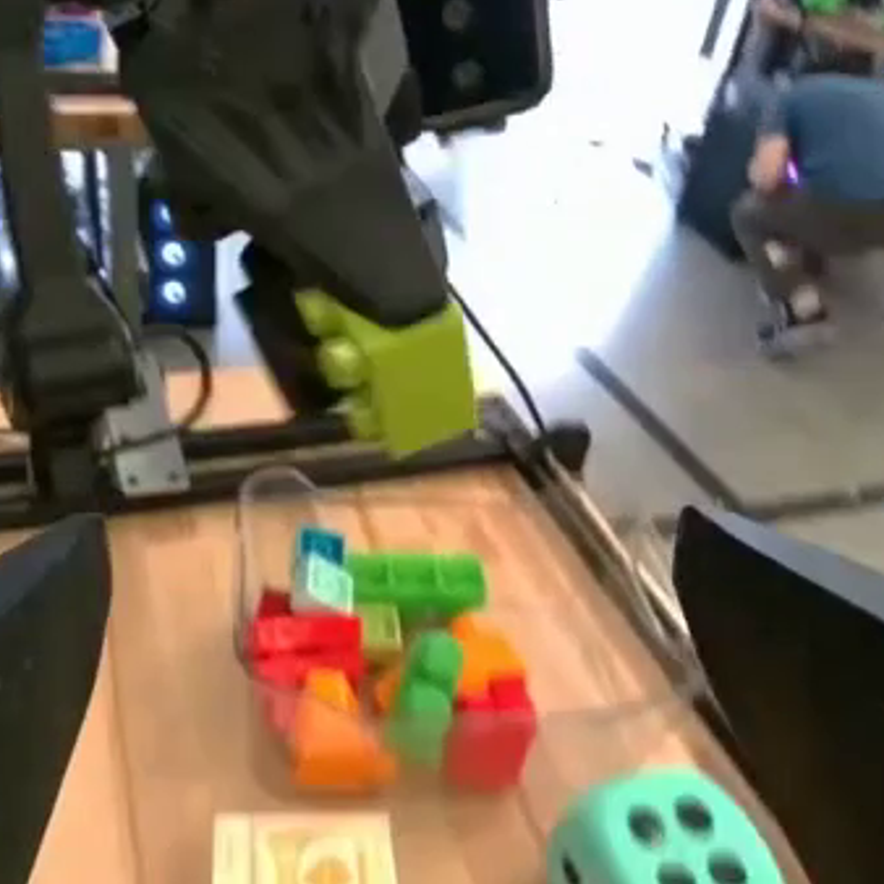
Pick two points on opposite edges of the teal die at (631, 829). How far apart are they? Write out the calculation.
True size ≈ 9.0 cm
Edges: (555, 829), (754, 829)
Size in pixels = 754 − 555 = 199 px
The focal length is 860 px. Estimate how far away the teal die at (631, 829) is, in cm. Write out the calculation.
Distance = focal length × true size / size in pixels = 860 × 9.0 / 199 = 38.9 cm
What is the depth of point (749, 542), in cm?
9.3
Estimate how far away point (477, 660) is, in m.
0.489
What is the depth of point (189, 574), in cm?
60.4
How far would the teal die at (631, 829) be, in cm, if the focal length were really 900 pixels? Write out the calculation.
Distance = focal length × true size / size in pixels = 900 × 9.0 / 199 = 40.7 cm
